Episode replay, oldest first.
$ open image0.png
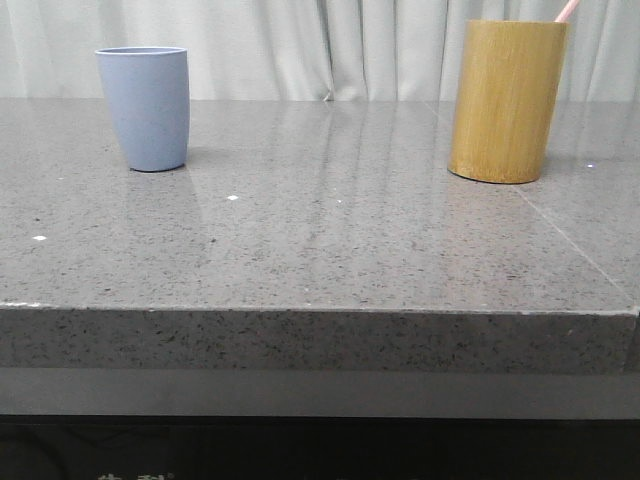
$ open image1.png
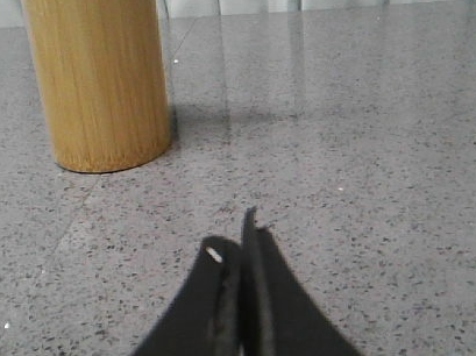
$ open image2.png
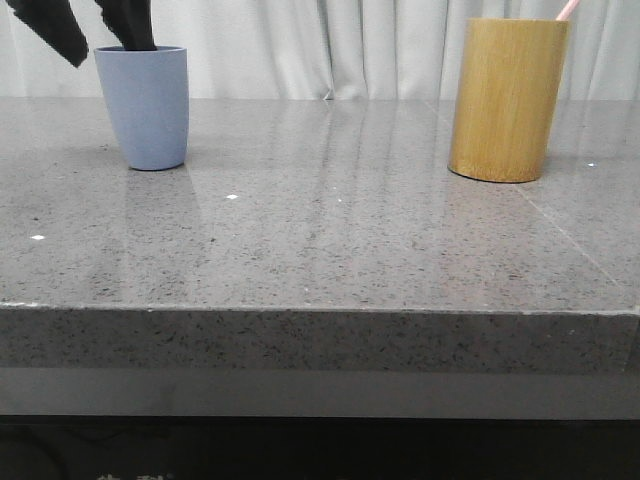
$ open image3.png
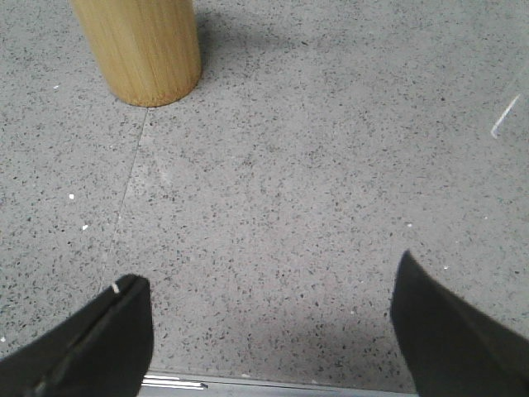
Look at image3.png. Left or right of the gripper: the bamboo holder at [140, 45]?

Left

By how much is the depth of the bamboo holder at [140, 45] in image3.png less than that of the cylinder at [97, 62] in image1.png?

64 mm

